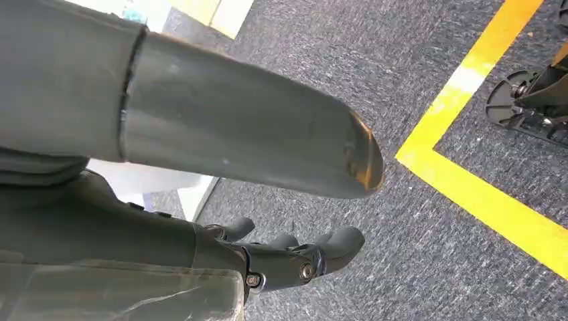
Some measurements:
<question>Ranking the surface at (508, 208) and the surface at (410, 144) by distance from the camera, which comes out farther?</question>
<answer>the surface at (410, 144)</answer>
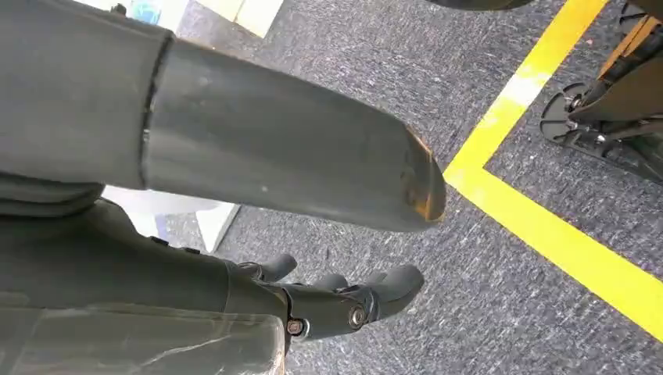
<question>Ranking the surface at (559, 146) and the surface at (366, 60) by distance from the camera, which comes out farther?</question>
<answer>the surface at (366, 60)</answer>
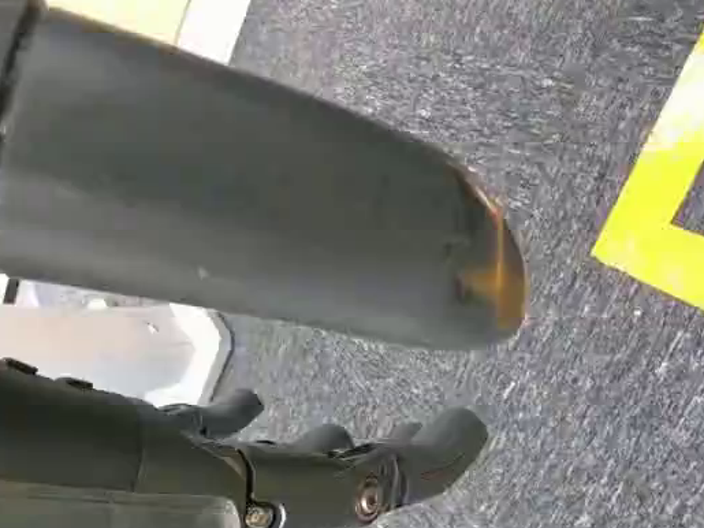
<question>Ranking the surface at (598, 396) and the surface at (235, 0) by distance from the camera, which comes out farther?</question>
<answer>the surface at (235, 0)</answer>
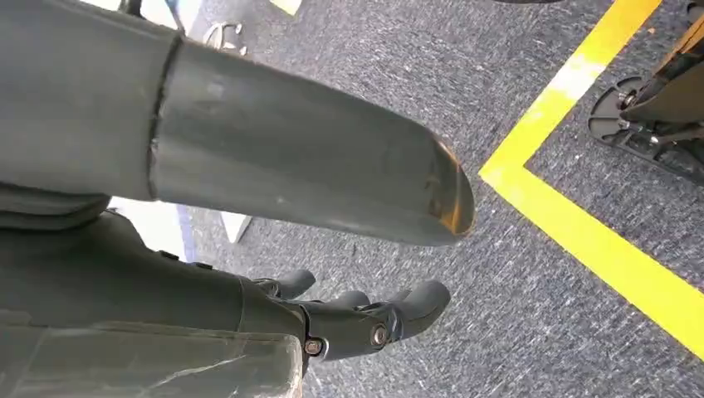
<question>Ranking the surface at (429, 73) and the surface at (232, 264) by distance from the camera, which comes out farther?</question>
<answer>the surface at (232, 264)</answer>
